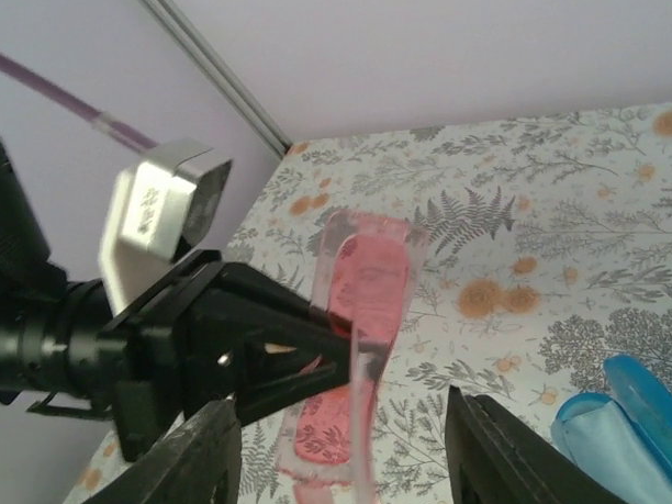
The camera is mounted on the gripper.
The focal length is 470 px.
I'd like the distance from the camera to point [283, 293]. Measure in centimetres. 23.0
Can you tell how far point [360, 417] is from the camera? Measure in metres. 0.219
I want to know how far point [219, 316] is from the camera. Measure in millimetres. 198
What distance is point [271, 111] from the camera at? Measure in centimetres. 85.9
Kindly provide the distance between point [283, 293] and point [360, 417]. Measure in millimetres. 69
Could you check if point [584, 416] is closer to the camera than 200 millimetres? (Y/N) N
